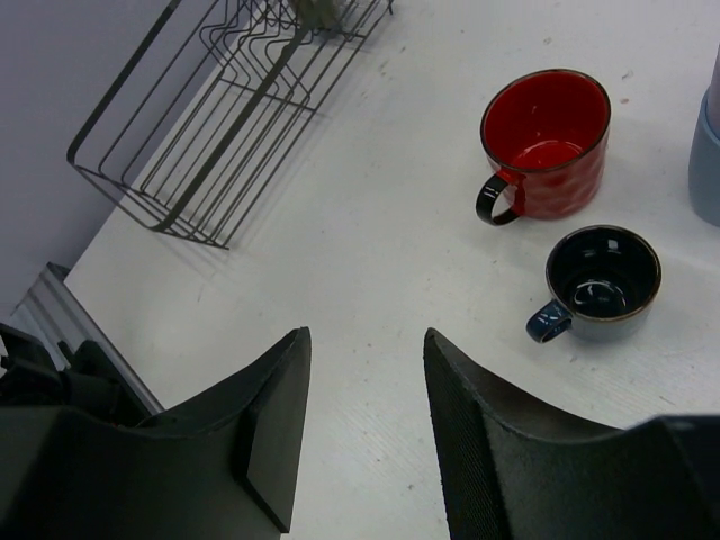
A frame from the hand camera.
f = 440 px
- The red mug — how far ahead of the fingertips along the approach axis, in cm? A rough figure will do.
= 26
- Tell me the sideways offset of the red mug relative to the end effector. In cm, please. A rough figure will do.
= right: 15
